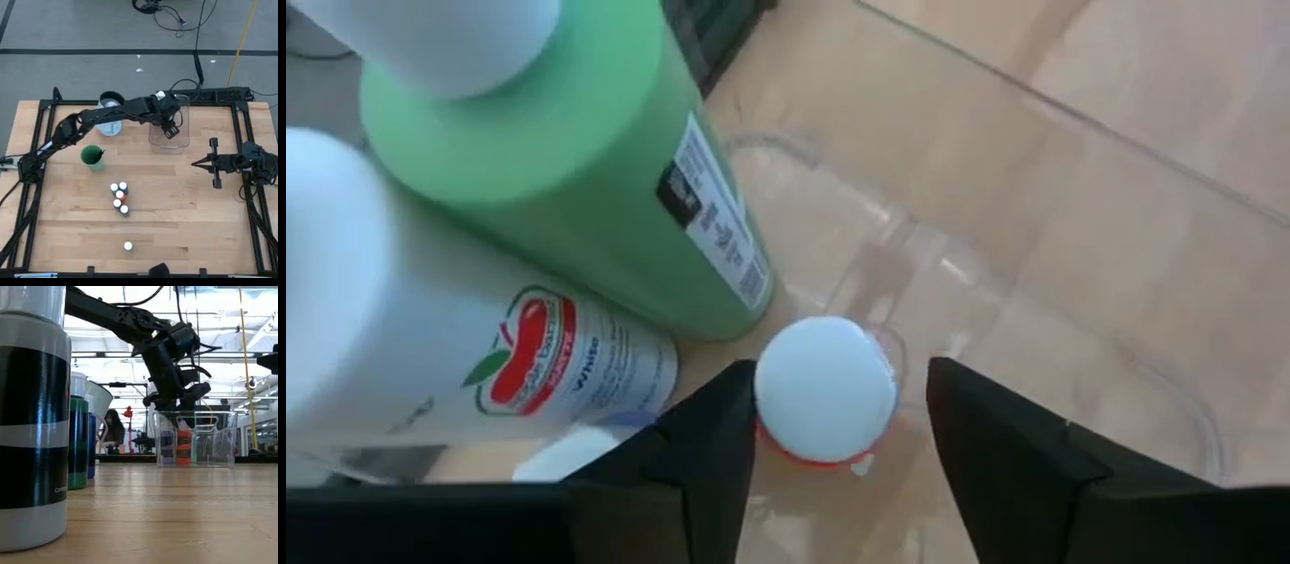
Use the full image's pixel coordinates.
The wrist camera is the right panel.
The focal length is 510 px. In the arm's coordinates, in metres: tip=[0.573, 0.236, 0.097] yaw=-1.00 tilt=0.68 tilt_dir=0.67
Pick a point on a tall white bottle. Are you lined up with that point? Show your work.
Tall white bottle: at (414, 320)
Where the gripper would land if it went straight down: (839, 375)
Error right in the image ≈ -0.062 m
Error up in the image ≈ 0.002 m
Image right, in the arm's axes = (cos(yaw), sin(yaw)) = (cos(-1.00), sin(-1.00)) = (0.540, -0.841)
Image up, in the arm's axes = (-sin(yaw), cos(yaw)) = (0.841, 0.540)
Move = error right × image right + error up × image up = -0.062 × (0.540, -0.841) + 0.002 × (0.841, 0.540) = (-0.032, 0.053) m
Goal = tip + move = (0.573, 0.236) + (-0.032, 0.053) = (0.541, 0.289) m
Length of the move = √((-0.032)² + 0.053²) = 0.062 m
Lined up (within 0.02 m)? 0.062 ≥ 0.02, so no
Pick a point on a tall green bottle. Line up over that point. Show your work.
Tall green bottle: at (584, 172)
Where the gripper would land if it went straight down: (839, 375)
Error right in the image ≈ -0.035 m
Error up in the image ≈ 0.020 m
Image right, in the arm's axes = (cos(yaw), sin(yaw)) = (cos(-1.00), sin(-1.00)) = (0.540, -0.841)
Image up, in the arm's axes = (-sin(yaw), cos(yaw)) = (0.841, 0.540)
Move = error right × image right + error up × image up = -0.035 × (0.540, -0.841) + 0.020 × (0.841, 0.540) = (-0.002, 0.040) m
Goal = tip + move = (0.573, 0.236) + (-0.002, 0.040) = (0.571, 0.276) m
Length of the move = √((-0.002)² + 0.040²) = 0.040 m
Lined up already (within 0.02 m)? 0.040 ≥ 0.02, so no
